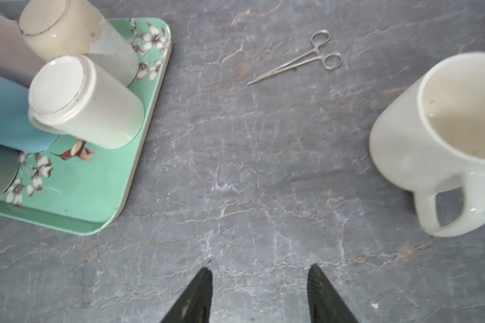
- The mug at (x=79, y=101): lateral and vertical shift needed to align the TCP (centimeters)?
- left: 18.5 cm / up: 4.9 cm
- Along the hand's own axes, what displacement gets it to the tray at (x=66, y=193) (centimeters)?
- left: 26.4 cm / down: 7.1 cm / forward: 17.2 cm
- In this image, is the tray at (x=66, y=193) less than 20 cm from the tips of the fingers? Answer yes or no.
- no
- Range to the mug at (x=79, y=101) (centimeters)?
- approx. 20.9 cm
